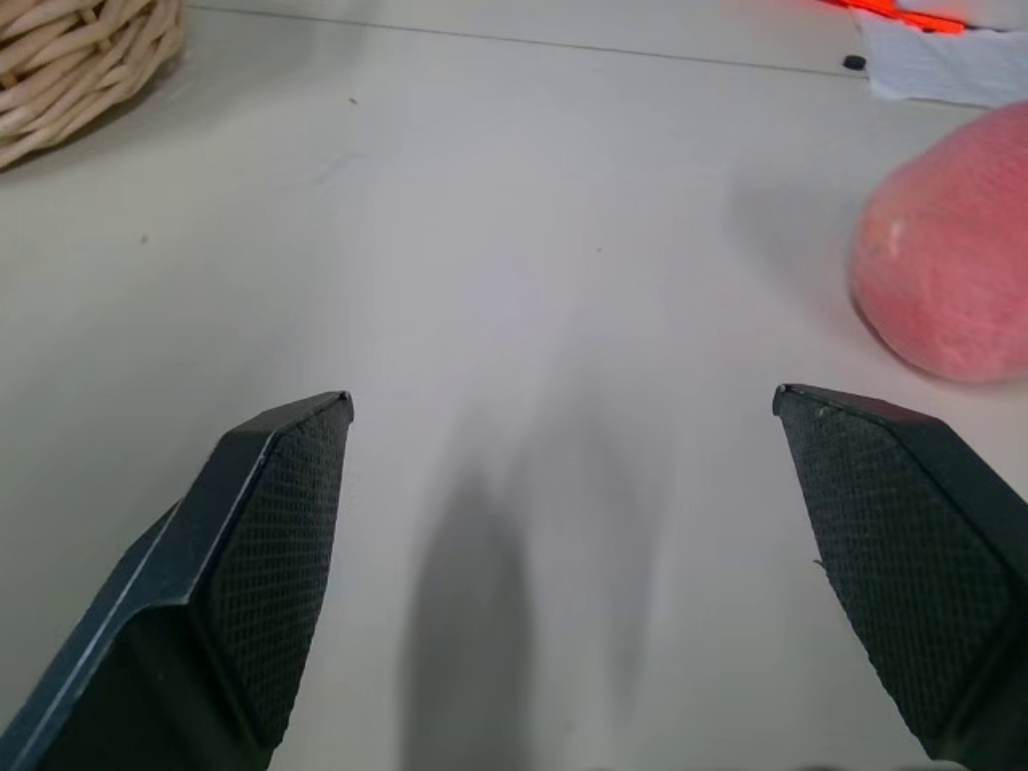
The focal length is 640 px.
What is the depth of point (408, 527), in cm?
13.5
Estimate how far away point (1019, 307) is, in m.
0.149
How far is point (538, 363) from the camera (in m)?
0.170
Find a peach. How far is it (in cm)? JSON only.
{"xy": [950, 264], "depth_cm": 15.3}
